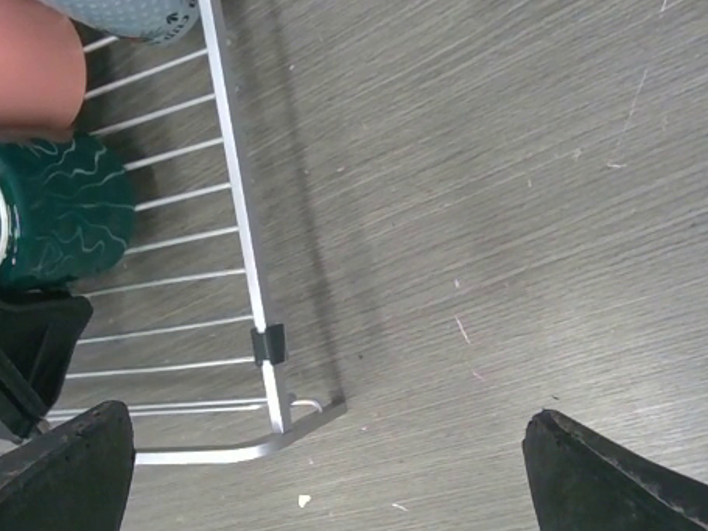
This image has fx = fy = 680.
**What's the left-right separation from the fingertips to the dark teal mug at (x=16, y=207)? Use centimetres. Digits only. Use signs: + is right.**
-15.6

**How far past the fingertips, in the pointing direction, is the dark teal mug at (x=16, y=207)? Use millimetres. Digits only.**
181

